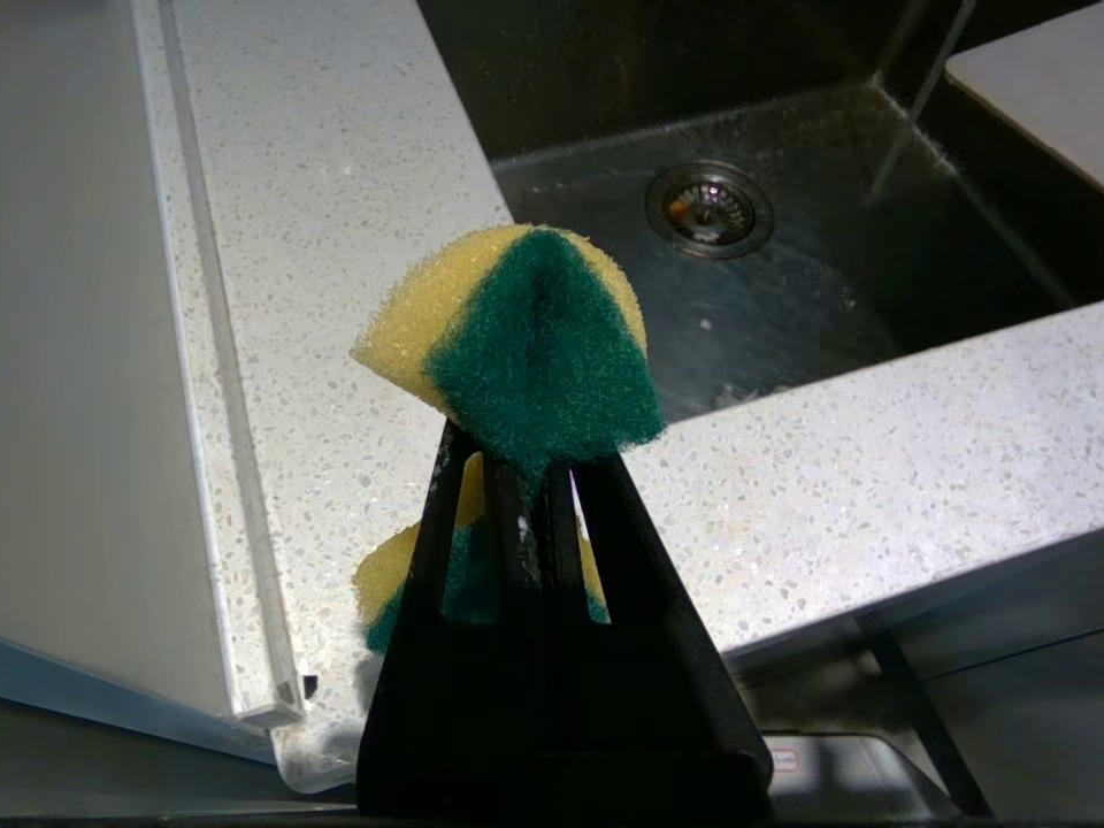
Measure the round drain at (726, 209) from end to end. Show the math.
Real size ~ 11.8 cm
Edges: (646, 209), (771, 209)
Size in pixels = 771 - 646 = 125 px
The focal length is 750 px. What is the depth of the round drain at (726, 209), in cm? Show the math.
Distance from the camera = focal length * real size / size in pixels = 750 * 11.8 / 125 = 70.8 cm
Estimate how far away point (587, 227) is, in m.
0.69
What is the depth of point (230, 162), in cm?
42.9
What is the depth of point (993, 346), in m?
0.35
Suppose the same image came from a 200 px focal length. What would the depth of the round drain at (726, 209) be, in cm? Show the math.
Distance from the camera = focal length * real size / size in pixels = 200 * 11.8 / 125 = 18.9 cm
